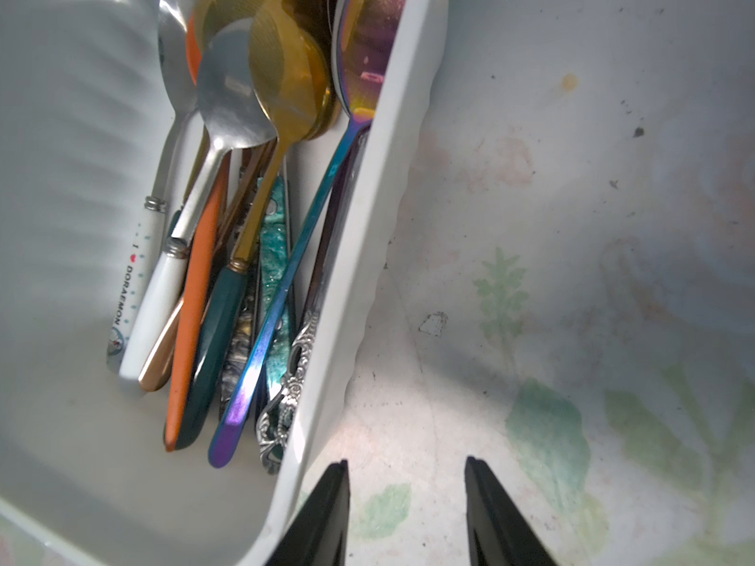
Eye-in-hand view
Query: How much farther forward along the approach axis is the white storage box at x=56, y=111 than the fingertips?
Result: 0.079 m
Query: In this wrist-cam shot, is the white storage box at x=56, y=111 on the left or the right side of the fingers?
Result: Left
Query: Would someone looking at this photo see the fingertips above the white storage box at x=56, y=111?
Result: No
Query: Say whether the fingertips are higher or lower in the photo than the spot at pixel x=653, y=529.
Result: Higher
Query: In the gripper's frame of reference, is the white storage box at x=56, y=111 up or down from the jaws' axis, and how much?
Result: 0.091 m up
